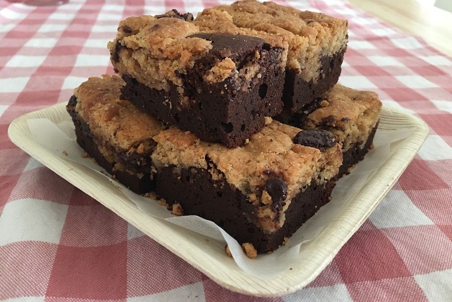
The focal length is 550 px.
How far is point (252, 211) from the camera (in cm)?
25.1
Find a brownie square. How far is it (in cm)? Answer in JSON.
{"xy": [249, 180], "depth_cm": 24.9}
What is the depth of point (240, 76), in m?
0.253
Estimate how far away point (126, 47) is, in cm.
28.4
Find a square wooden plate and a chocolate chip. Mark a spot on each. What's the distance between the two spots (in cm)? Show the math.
Square wooden plate: at (214, 250), depth ≈ 24.9 cm
Chocolate chip: at (315, 138), depth ≈ 26.9 cm
Gap across the image ≈ 7.1 cm
Depth gap = 26.9 − 24.9 = 2.0 cm
Total distance = √(gap across the image² + depth gap²) = √(7.1² + 2.0²) = 7.4 cm
